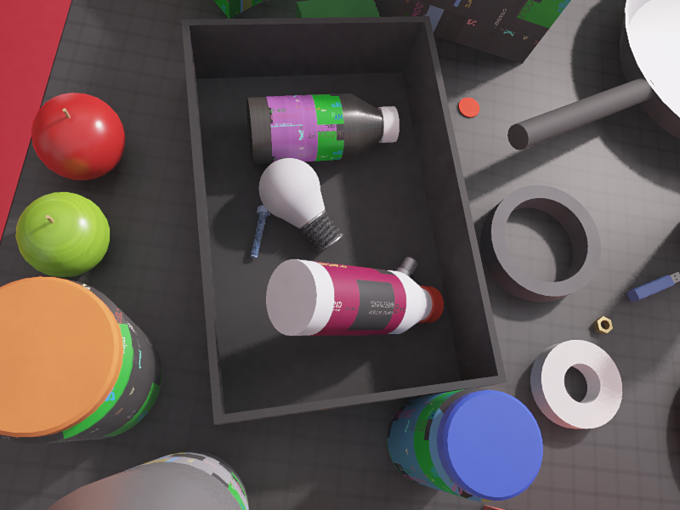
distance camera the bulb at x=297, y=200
45.1 cm
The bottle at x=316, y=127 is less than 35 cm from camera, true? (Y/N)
N
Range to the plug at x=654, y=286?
51.6 cm
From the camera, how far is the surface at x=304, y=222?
46.1 cm
